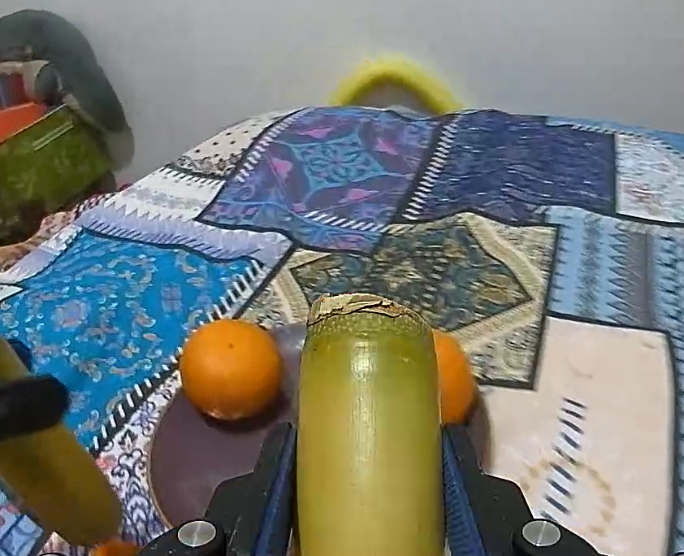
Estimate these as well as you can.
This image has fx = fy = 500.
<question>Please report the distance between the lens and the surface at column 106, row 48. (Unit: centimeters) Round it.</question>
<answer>138 centimeters.</answer>
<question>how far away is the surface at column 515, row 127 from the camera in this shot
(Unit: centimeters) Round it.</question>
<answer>54 centimeters.</answer>
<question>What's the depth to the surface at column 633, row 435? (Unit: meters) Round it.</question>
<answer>0.24 meters.</answer>
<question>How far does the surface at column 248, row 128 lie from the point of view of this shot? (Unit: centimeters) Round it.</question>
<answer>61 centimeters.</answer>
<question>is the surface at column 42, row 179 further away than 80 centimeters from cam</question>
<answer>Yep.</answer>
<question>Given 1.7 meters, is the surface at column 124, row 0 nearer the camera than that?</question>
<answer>Yep.</answer>
